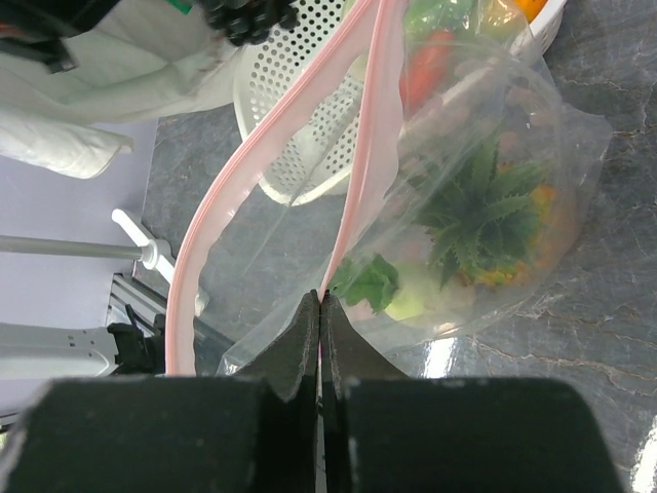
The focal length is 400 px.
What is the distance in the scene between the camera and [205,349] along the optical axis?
644mm

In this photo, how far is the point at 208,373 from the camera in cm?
63.5

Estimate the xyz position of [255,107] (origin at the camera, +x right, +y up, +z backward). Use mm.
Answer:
(-90, 176, -505)

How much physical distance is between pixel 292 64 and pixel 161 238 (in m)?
0.421

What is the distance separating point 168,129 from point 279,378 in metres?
0.793

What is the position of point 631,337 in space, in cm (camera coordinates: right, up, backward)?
(23.9, -7.0, -31.0)

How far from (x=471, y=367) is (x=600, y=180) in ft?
0.657

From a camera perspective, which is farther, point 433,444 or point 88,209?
point 88,209

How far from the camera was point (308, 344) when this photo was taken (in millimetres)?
96

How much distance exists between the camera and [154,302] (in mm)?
766

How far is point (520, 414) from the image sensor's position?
3.2 cm

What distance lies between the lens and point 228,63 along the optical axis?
0.490m

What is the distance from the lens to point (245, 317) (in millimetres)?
597

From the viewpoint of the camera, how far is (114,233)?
0.862 metres

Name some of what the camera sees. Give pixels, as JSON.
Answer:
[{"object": "pink zipper", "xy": [375, 134]}]

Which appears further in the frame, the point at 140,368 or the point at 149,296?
the point at 149,296

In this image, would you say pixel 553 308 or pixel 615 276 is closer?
pixel 615 276

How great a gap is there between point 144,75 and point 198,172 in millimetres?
257
